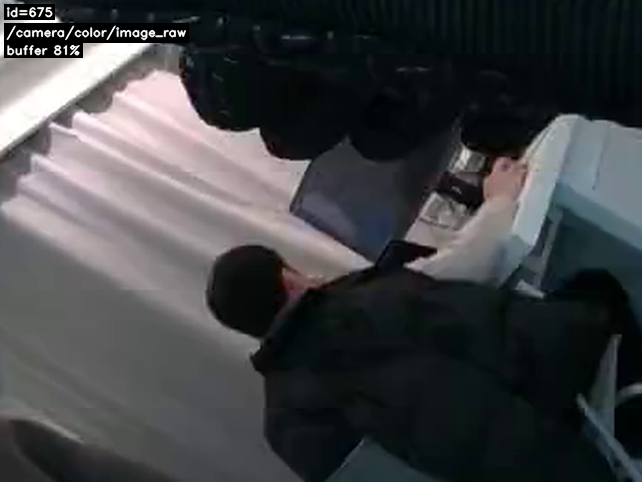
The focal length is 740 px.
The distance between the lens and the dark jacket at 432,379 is 1.2 m.
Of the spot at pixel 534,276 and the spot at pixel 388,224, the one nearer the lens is the spot at pixel 534,276.
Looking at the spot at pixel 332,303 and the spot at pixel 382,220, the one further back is the spot at pixel 382,220.
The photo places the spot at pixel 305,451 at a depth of 1.4 m.
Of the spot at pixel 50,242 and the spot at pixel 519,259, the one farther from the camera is the spot at pixel 50,242.
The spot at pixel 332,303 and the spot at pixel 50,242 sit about 1.9 m from each other.
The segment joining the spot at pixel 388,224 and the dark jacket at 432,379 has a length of 0.9 m.
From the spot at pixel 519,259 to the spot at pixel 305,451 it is 0.5 m.
